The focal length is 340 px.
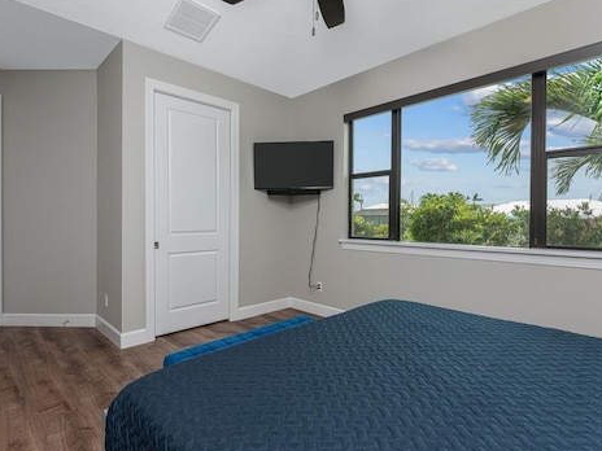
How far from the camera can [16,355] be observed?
8.65 feet

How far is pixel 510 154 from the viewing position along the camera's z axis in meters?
2.77

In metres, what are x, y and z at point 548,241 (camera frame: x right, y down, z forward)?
(1.76, 0.12, 2.55)

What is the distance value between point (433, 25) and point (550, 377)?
108 inches

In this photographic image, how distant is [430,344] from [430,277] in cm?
187

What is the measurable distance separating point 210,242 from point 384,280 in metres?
1.79

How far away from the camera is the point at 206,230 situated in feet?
11.5

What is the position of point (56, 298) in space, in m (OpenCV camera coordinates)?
(-2.50, 0.75, 3.39)

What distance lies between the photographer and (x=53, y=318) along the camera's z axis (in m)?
3.37

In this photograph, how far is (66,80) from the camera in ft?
11.1

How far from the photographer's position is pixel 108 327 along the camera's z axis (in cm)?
309

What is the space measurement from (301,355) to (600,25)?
9.12ft

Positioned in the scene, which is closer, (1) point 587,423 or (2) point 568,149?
(1) point 587,423

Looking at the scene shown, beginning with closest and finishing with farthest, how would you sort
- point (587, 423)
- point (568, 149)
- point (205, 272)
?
point (587, 423)
point (568, 149)
point (205, 272)

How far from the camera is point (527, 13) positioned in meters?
2.55

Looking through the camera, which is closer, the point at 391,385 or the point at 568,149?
the point at 391,385

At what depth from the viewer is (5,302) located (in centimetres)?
334

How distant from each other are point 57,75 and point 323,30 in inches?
106

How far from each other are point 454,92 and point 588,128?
3.10ft

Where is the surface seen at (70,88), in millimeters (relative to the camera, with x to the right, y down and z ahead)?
(-2348, -1390, 3392)

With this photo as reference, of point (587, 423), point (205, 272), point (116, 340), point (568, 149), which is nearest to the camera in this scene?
point (587, 423)

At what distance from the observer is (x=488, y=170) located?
2.89m

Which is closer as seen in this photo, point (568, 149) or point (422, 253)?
point (568, 149)
